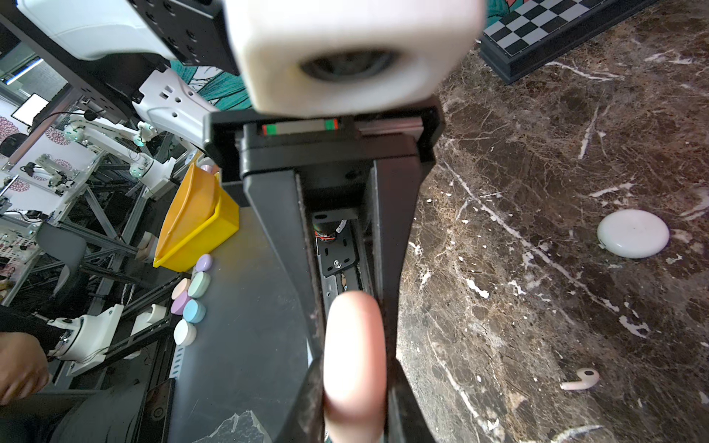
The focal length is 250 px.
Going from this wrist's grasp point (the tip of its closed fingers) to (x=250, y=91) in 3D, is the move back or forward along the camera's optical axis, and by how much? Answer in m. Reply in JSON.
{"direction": "back", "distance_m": 0.050}

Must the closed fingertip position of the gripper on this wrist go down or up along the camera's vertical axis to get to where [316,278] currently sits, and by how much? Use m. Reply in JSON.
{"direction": "up", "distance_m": 0.033}

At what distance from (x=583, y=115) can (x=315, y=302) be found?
460 millimetres

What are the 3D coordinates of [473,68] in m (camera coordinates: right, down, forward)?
(0.246, -0.304, 0.498)

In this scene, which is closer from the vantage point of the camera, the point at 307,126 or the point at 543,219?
the point at 307,126

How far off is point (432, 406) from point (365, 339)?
0.277m

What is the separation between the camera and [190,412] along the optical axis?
0.464 m

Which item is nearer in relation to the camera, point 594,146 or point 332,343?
point 332,343

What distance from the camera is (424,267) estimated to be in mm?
366

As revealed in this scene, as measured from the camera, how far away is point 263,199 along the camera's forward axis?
3.71 inches

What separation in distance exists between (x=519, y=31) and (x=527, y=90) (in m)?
0.107

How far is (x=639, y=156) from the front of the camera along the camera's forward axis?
0.295m

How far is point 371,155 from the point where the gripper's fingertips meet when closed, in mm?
78

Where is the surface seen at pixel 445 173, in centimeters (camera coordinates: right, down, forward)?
(15.9, -8.9, 42.0)

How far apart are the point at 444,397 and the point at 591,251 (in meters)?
0.227

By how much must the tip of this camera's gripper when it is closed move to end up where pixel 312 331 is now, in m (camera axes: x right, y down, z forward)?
(-0.014, -0.014, 0.001)

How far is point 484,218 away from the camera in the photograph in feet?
1.161

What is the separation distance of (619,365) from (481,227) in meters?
0.183

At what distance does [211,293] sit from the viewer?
0.592 m

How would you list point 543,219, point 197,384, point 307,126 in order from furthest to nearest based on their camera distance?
point 197,384 > point 543,219 > point 307,126

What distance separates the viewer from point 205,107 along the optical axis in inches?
13.23

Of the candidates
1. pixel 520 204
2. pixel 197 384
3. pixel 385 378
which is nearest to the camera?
pixel 385 378

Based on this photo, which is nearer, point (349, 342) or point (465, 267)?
point (349, 342)

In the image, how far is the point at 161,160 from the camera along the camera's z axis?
110.8 centimetres

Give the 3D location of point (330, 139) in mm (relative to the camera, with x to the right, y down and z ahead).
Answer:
(-8, -33, 99)

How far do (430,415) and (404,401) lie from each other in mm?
277

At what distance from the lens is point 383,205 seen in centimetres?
9.9
